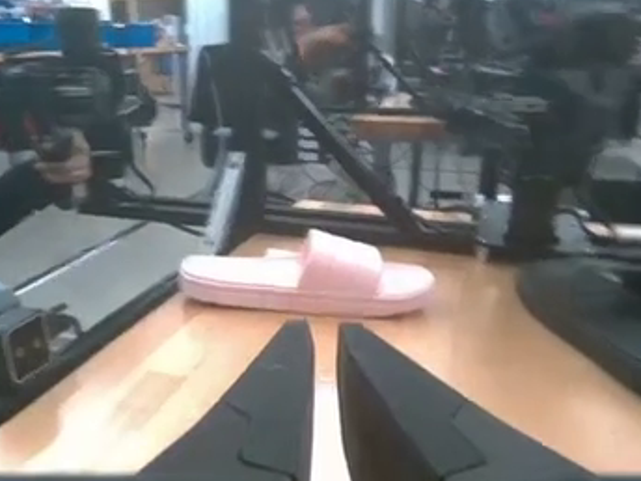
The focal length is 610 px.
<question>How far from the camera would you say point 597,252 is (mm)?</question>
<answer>About 708 millimetres.</answer>
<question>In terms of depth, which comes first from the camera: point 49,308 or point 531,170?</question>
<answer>Point 49,308.</answer>
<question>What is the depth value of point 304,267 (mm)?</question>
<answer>About 565 millimetres.</answer>
